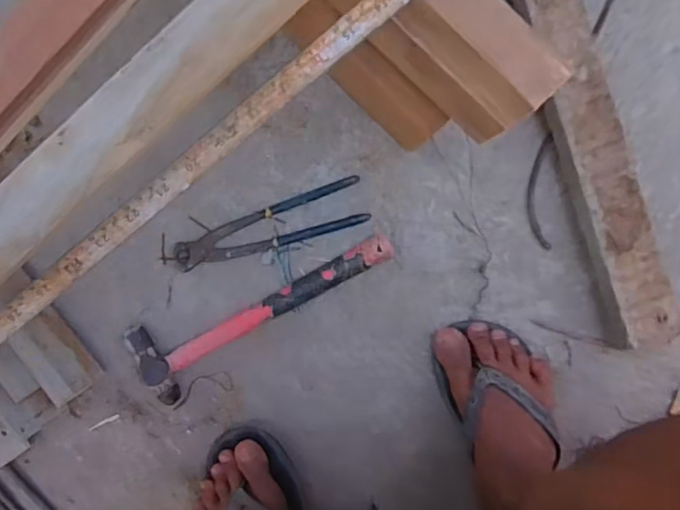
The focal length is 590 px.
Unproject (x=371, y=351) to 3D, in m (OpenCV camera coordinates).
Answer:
(0.032, 0.110, 0.673)

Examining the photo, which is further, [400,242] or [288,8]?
[400,242]

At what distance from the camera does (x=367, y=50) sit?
0.57 meters

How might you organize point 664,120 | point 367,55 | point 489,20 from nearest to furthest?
1. point 489,20
2. point 367,55
3. point 664,120

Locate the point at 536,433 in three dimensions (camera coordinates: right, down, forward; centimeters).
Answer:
(19.3, 18.1, 61.9)

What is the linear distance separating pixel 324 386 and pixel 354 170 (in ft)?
0.81

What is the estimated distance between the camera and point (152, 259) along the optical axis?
2.134 ft

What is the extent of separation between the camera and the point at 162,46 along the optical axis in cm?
40.6

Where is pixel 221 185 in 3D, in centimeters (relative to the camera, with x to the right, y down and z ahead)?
(-13.6, -7.8, 66.1)

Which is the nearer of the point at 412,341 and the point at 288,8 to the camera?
the point at 288,8

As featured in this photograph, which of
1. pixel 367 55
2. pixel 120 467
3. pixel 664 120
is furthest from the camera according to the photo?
pixel 664 120

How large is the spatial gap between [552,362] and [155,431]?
1.483ft

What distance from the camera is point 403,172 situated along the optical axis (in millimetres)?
690

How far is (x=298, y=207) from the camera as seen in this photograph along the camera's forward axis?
0.68 metres

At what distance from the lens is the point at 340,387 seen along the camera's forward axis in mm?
665

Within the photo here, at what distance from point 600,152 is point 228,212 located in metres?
0.39

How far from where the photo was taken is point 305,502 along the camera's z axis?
0.63 metres

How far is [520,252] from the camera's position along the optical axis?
697 mm

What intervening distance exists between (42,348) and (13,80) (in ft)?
1.02

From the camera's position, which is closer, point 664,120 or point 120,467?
point 120,467

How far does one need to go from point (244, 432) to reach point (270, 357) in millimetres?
89

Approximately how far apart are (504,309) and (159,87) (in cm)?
45.8

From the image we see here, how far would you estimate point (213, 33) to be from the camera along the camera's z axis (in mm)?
404
